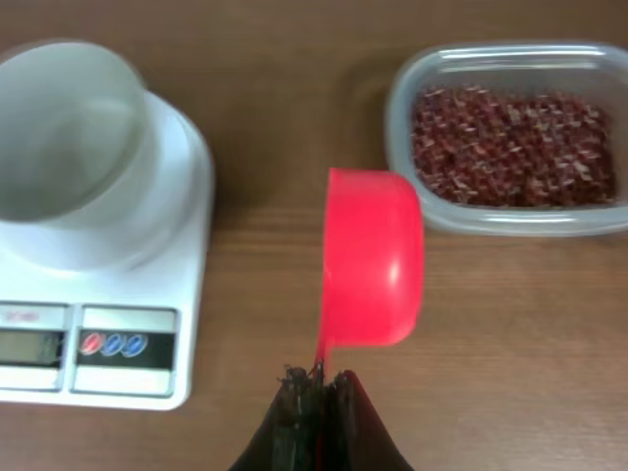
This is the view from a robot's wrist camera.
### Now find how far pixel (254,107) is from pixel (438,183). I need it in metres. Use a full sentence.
The Euclidean distance from pixel (438,183) to pixel (254,107) measures 0.169 metres.

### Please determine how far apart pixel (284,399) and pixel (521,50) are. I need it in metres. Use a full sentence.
The estimated distance from pixel (521,50) to pixel (284,399) is 0.266 metres.

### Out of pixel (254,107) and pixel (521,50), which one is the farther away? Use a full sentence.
In this photo, of pixel (254,107) and pixel (521,50), the more distant one is pixel (254,107).

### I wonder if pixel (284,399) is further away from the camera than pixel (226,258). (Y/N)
N

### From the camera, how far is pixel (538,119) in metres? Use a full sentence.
Relative to the camera, pixel (538,119) sits at a depth of 0.269 metres.

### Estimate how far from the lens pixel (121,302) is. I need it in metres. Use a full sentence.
Pixel (121,302) is at a depth of 0.281 metres.

